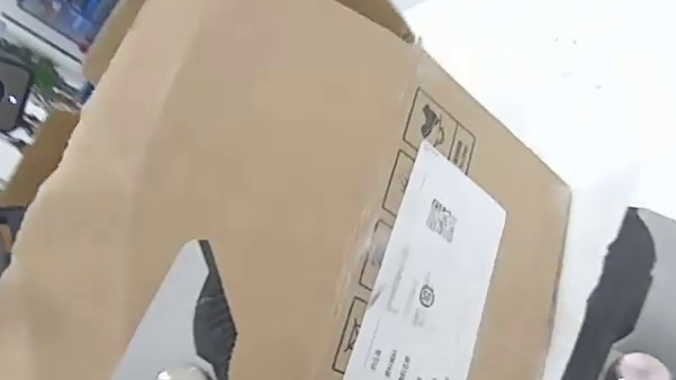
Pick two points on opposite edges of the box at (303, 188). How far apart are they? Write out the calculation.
Actual span: about 27.1 cm
Edges: (71, 129), (560, 253)
Apparent span = sqrt((560 - 71)^2 + (253 - 129)^2) = 504 px
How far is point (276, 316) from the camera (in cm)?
22.5
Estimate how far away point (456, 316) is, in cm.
28.4
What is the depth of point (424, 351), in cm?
26.8
